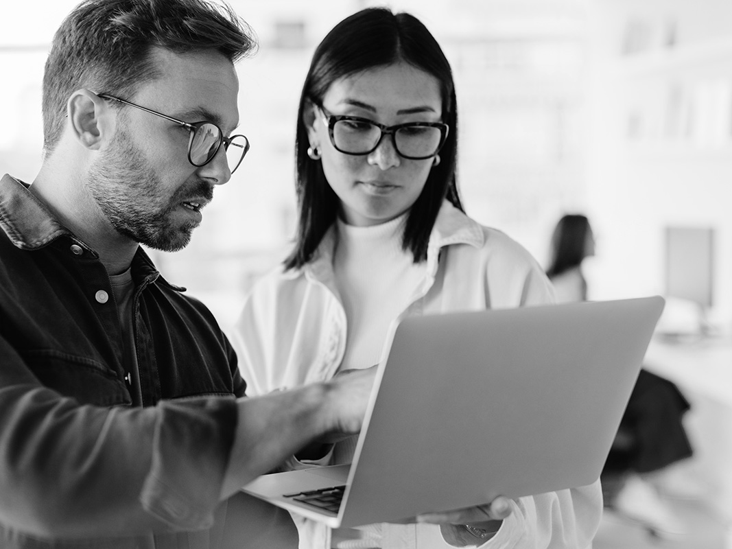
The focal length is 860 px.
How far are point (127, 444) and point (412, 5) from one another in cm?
543

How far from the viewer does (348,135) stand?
1.68 m

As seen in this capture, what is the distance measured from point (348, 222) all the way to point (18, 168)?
377 cm

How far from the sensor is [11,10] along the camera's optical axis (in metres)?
4.55

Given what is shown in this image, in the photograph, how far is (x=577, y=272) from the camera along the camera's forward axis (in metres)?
4.09

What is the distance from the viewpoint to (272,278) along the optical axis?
187 centimetres

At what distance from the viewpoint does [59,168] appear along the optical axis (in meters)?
1.24

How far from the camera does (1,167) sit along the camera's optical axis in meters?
4.95

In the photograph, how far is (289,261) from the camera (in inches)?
72.7

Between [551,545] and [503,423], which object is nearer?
[503,423]

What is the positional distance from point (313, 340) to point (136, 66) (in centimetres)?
73

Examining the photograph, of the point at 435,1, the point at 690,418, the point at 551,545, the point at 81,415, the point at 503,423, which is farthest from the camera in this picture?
the point at 435,1

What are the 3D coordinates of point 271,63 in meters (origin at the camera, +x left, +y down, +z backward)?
(0.64, -1.42, -5.79)

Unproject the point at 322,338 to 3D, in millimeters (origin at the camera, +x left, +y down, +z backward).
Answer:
(86, 128, -1717)

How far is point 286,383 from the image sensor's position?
5.71 ft

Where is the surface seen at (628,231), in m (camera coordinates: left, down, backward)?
(-1.68, -0.28, -5.55)

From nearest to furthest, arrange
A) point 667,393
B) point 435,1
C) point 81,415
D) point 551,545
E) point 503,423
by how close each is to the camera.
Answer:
point 81,415
point 503,423
point 551,545
point 667,393
point 435,1

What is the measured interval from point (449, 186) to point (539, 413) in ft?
2.70

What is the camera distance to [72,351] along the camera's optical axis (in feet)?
3.66

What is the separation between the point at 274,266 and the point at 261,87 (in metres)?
3.87

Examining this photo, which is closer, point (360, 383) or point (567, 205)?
point (360, 383)

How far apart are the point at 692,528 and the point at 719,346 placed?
0.83m

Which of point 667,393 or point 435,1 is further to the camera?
point 435,1
